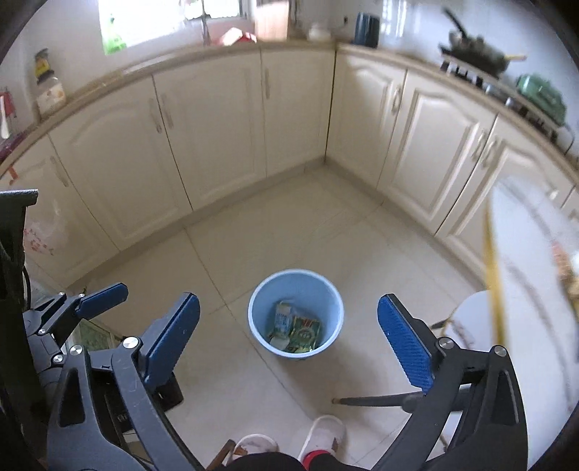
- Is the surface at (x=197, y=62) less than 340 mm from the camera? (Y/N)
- N
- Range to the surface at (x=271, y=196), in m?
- 1.142 m or so.
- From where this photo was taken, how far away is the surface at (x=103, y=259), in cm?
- 77.2 cm from the camera.
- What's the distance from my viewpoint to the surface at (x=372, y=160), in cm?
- Estimated at 100.4 cm.
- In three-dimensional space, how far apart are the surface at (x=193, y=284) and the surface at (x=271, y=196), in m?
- Roughly 0.593 m in a straight line.
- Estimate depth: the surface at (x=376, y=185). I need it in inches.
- The depth is 42.1 in.
